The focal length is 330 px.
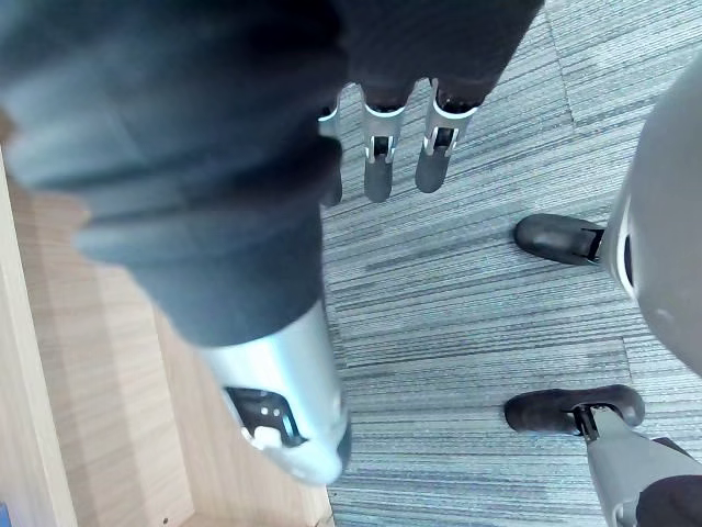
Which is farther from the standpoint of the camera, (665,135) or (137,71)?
(665,135)

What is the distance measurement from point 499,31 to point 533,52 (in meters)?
0.61

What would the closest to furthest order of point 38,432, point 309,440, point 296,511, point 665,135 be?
point 309,440, point 665,135, point 38,432, point 296,511

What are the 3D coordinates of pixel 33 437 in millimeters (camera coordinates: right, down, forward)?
(-326, 171, 349)

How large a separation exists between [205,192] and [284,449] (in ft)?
0.17

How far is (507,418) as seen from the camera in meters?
0.57

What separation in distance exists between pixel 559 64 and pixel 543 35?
0.05 m

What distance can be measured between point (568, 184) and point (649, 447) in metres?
0.36

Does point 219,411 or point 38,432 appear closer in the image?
point 38,432

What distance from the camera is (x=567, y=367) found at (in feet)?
1.74

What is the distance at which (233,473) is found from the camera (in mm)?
755

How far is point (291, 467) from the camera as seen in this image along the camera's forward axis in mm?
69

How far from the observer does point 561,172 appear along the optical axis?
0.51m

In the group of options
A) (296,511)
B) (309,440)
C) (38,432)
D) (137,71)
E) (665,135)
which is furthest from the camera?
(296,511)

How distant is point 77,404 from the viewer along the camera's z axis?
0.66m

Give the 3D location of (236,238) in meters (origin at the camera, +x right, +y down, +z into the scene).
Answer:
(-0.014, -0.005, 0.045)

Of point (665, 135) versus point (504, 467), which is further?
point (504, 467)

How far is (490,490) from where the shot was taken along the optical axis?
1.942 ft

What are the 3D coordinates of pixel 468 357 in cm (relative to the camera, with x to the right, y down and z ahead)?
(22.6, 14.4, 59.1)

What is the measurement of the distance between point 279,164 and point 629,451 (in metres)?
0.52

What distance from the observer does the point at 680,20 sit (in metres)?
0.43

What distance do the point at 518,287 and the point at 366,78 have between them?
0.56 metres

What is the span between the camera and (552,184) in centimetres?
51.9
